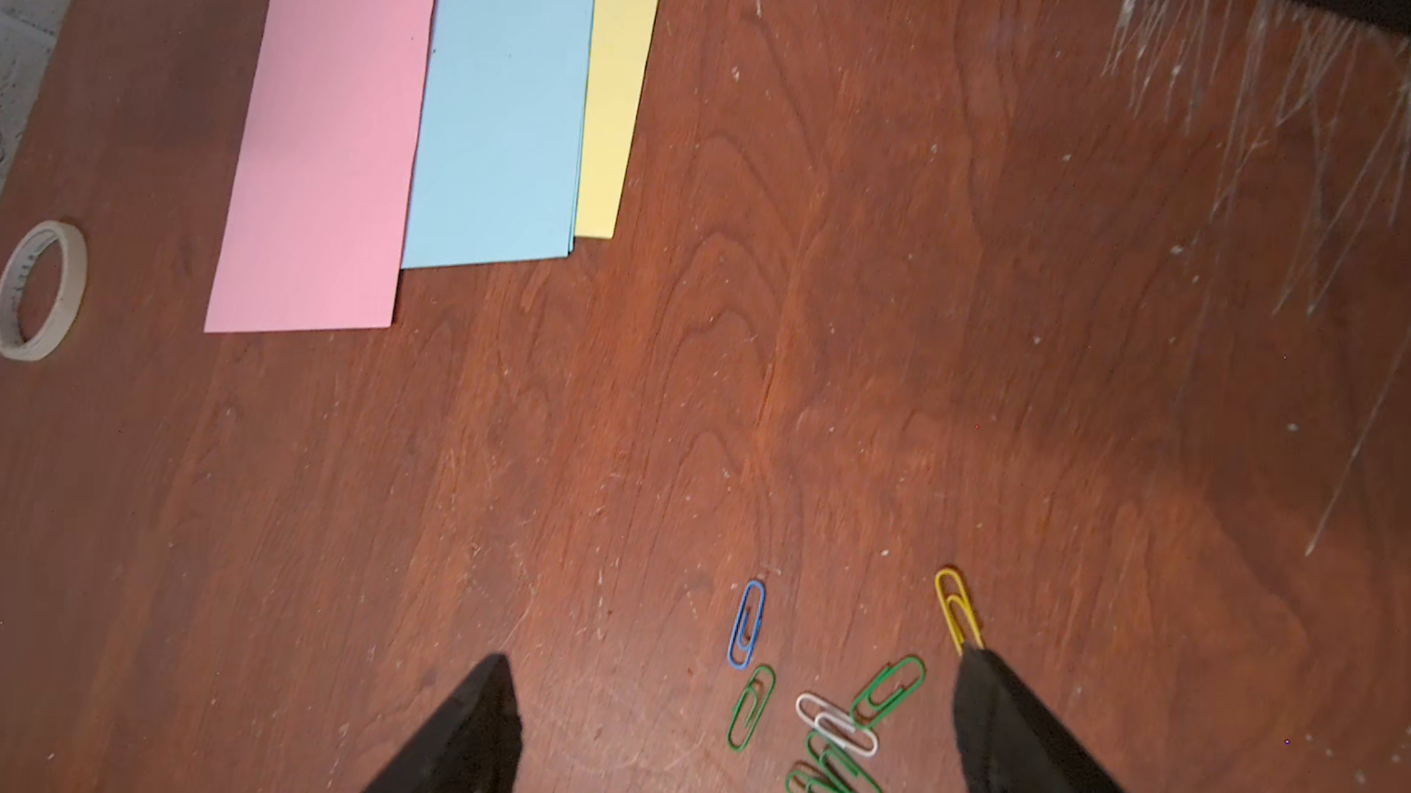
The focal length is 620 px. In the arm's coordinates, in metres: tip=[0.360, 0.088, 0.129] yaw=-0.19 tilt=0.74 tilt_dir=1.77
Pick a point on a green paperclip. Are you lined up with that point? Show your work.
Green paperclip: at (751, 694)
Going straight down, the gripper lands at: (865, 579)
Error right in the image ≈ -0.040 m
Error up in the image ≈ -0.037 m
Image right, in the arm's axes = (cos(yaw), sin(yaw)) = (cos(-0.19), sin(-0.19)) = (0.982, -0.189)
Image up, in the arm's axes = (-sin(yaw), cos(yaw)) = (0.189, 0.982)
Move = error right × image right + error up × image up = -0.040 × (0.982, -0.189) + (-0.037) × (0.189, 0.982) = (-0.046, -0.029) m
Goal = tip + move = (0.360, 0.088) + (-0.046, -0.029) = (0.314, 0.059) m
Length of the move = √((-0.046)² + (-0.029)²) = 0.054 m
Lined up (within 0.02 m)? 0.054 ≥ 0.02, so no
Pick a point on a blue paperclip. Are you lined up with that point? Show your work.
Blue paperclip: at (745, 632)
Going straight down, the gripper lands at: (865, 579)
Error right in the image ≈ -0.042 m
Error up in the image ≈ -0.019 m
Image right, in the arm's axes = (cos(yaw), sin(yaw)) = (cos(-0.19), sin(-0.19)) = (0.982, -0.189)
Image up, in the arm's axes = (-sin(yaw), cos(yaw)) = (0.189, 0.982)
Move = error right × image right + error up × image up = -0.042 × (0.982, -0.189) + (-0.019) × (0.189, 0.982) = (-0.045, -0.011) m
Goal = tip + move = (0.360, 0.088) + (-0.045, -0.011) = (0.315, 0.077) m
Length of the move = √((-0.045)² + (-0.011)²) = 0.046 m
Lined up (within 0.02 m)? 0.046 ≥ 0.02, so no
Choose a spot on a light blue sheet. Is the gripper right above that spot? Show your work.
Light blue sheet: at (499, 148)
Going straight down, the gripper lands at: (865, 579)
Error right in the image ≈ -0.166 m
Error up in the image ≈ 0.173 m
Image right, in the arm's axes = (cos(yaw), sin(yaw)) = (cos(-0.19), sin(-0.19)) = (0.982, -0.189)
Image up, in the arm's axes = (-sin(yaw), cos(yaw)) = (0.189, 0.982)
Move = error right × image right + error up × image up = -0.166 × (0.982, -0.189) + 0.173 × (0.189, 0.982) = (-0.130, 0.201) m
Goal = tip + move = (0.360, 0.088) + (-0.130, 0.201) = (0.230, 0.289) m
Length of the move = √((-0.130)² + 0.201²) = 0.239 m
Lined up (within 0.02 m)? 0.239 ≥ 0.02, so no
